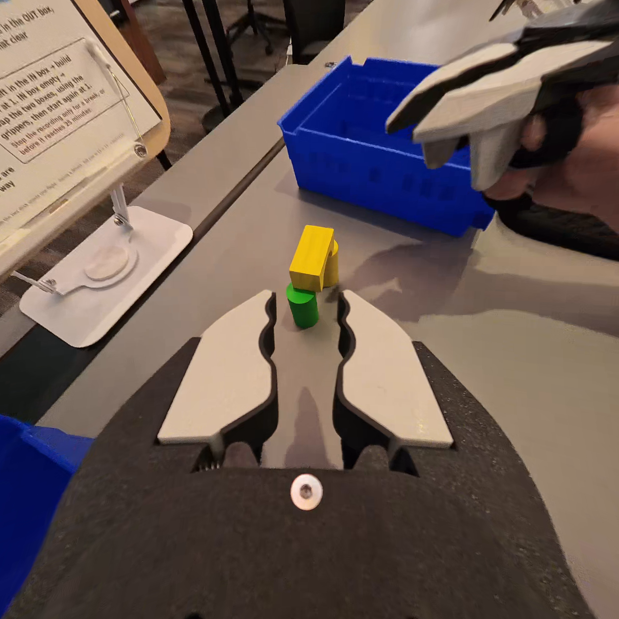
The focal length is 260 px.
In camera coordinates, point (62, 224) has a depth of 24.3 cm.
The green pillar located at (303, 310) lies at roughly 27.8 cm from the camera.
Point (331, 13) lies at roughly 110.2 cm from the camera.
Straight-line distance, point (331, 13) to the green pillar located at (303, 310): 150.3 cm.
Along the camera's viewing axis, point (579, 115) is 13.5 cm out.
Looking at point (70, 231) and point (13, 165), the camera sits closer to point (13, 165).
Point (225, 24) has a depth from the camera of 280.0 cm.
